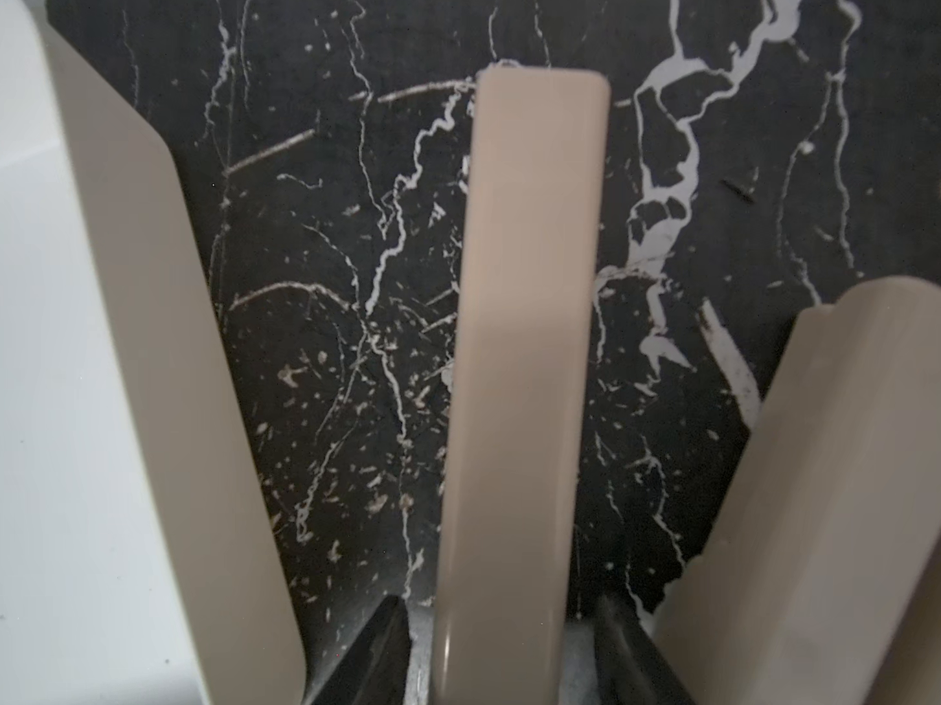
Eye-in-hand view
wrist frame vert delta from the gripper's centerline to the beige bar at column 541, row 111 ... Up: 9.2 cm.
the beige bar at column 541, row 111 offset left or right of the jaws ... Right: 0.6 cm.
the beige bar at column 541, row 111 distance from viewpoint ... 8.5 cm.
